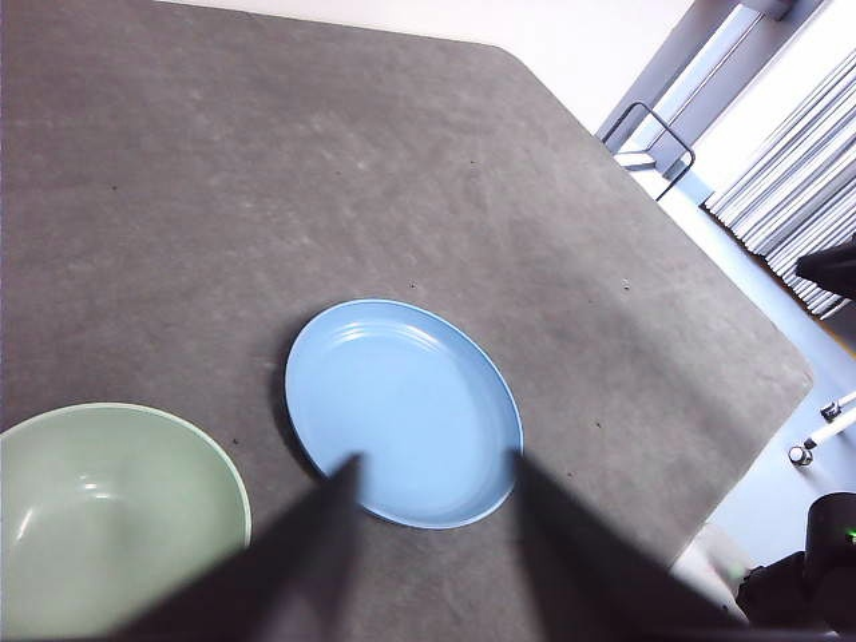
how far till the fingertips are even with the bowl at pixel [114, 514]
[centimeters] 18.0 centimeters or so.
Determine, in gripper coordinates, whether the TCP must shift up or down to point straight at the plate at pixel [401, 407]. You'd move down.
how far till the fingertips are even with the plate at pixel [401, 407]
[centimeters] 31.9 centimeters or so.
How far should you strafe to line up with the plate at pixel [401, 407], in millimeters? Around 30 millimeters to the left.
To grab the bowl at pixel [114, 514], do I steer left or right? left
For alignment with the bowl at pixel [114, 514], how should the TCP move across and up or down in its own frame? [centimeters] Move the gripper 18.4 centimeters to the left and 15.2 centimeters down.
